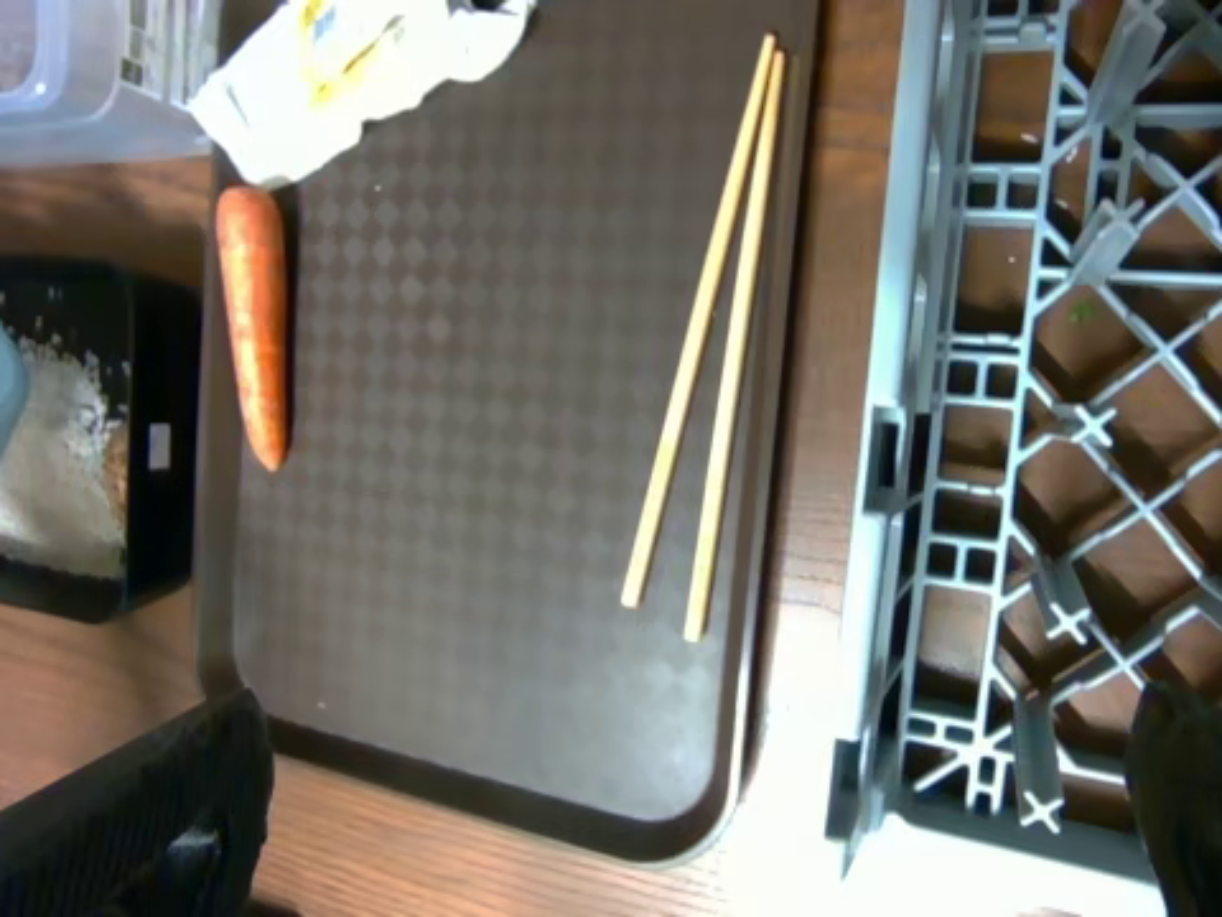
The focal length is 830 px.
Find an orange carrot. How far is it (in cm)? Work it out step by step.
Pixel: (248, 215)
Edge pixels: (245, 188), (273, 470)
Size in pixels = √((273 − 245)² + (470 − 188)²) = 283 px
Physical size ≈ 13.6 cm
Distance = focal length × physical size ÷ size in pixels = 830 × 13.6 ÷ 283 = 39.9 cm
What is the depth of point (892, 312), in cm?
22.3
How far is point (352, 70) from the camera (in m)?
0.37
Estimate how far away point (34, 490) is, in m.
0.48
